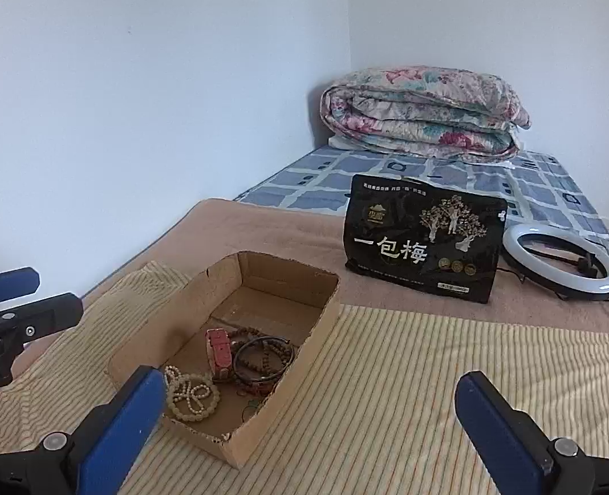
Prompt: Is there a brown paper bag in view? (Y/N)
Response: N

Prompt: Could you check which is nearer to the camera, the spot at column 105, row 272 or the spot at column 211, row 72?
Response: spot at column 105, row 272

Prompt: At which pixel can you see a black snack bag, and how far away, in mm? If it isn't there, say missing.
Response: column 424, row 241, 484 millimeters

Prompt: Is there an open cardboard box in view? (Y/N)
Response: Y

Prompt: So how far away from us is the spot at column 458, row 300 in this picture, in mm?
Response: 469

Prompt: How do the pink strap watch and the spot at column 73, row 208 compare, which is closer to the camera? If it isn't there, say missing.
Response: pink strap watch

